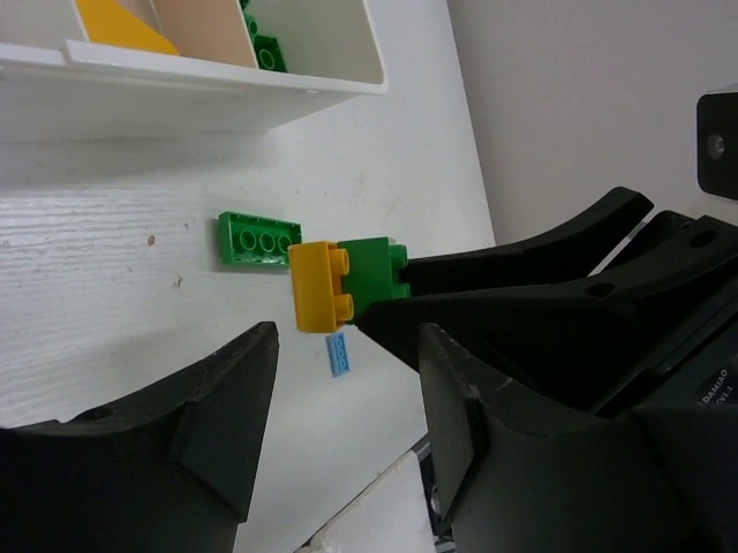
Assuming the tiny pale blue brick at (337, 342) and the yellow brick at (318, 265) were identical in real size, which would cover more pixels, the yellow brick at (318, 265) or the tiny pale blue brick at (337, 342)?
the yellow brick
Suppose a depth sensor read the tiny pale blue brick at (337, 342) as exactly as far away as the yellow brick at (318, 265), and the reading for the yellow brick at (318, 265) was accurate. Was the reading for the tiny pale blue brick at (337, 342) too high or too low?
too low
